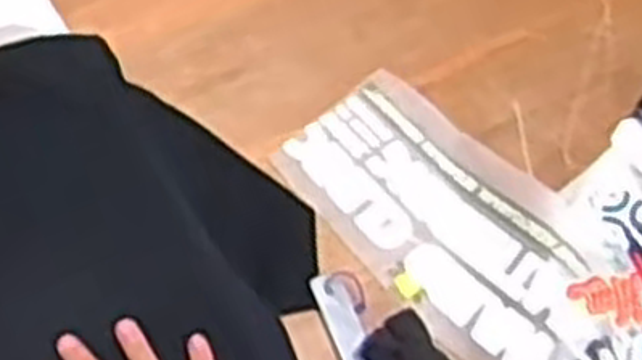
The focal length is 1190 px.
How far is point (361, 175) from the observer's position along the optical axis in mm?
956

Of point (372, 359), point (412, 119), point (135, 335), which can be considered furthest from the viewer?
point (412, 119)

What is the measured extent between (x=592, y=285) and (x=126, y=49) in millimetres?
419

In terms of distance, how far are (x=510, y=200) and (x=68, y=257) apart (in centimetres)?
35.7

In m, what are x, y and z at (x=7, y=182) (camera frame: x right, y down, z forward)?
(-0.206, 0.002, 0.769)

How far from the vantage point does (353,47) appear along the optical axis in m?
1.004

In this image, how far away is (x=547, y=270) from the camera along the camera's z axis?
2.929 feet

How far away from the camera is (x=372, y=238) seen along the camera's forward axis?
3.049ft

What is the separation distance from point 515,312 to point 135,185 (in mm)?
299

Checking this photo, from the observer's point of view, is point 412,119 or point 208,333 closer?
point 208,333

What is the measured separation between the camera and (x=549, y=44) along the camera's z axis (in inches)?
40.68

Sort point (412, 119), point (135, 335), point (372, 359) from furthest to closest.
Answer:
1. point (412, 119)
2. point (372, 359)
3. point (135, 335)

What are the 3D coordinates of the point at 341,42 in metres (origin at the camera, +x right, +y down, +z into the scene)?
(0.017, -0.116, 1.005)

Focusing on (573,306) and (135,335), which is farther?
(573,306)

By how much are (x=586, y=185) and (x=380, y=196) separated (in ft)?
0.535

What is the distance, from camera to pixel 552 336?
0.876 meters

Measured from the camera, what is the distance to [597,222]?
94.6 centimetres

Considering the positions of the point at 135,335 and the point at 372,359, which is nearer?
the point at 135,335

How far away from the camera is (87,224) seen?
2.531 ft

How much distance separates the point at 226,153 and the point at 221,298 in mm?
171

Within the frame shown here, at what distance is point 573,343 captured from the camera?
2.880 feet

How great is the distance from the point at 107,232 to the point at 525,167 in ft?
1.216

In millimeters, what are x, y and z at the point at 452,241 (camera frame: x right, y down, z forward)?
(101, 47, 931)
